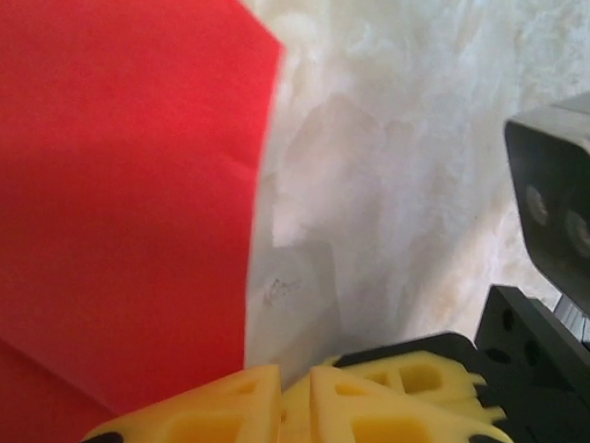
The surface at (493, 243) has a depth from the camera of 0.251 metres.
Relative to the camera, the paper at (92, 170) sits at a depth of 0.077 metres.
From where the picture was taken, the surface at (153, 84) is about 0.083 metres away.
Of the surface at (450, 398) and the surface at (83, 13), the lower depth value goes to the surface at (83, 13).
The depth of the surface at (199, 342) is 0.102 metres.
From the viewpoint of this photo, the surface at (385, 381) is 0.109 metres away.
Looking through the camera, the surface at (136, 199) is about 0.084 metres away.
